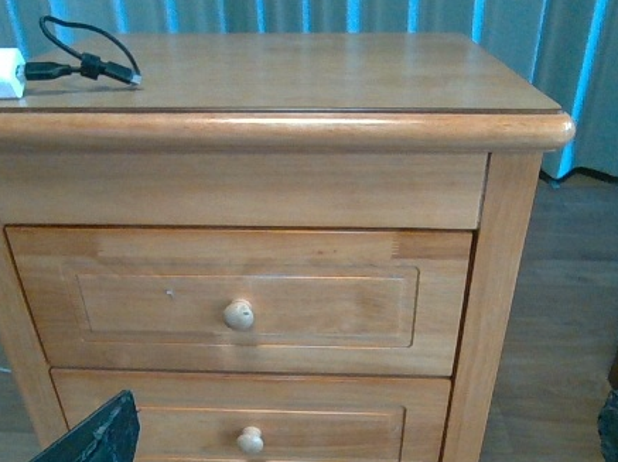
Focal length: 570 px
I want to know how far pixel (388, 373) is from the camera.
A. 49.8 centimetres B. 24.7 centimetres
A.

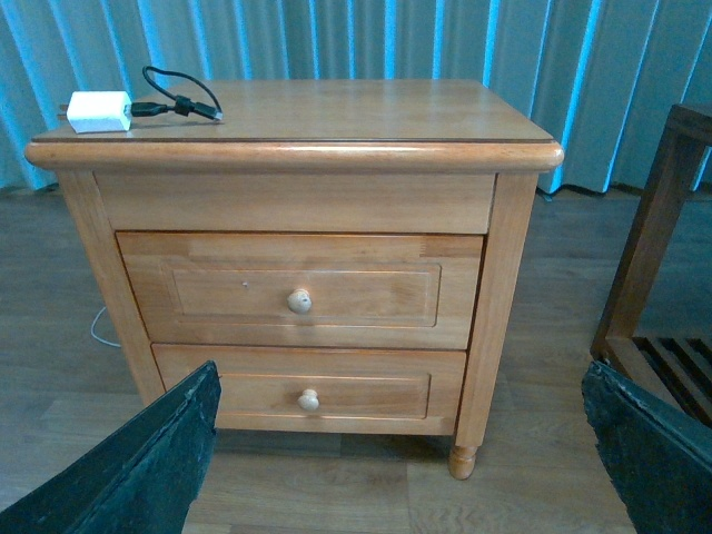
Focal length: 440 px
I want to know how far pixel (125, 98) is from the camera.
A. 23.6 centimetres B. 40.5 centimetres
B.

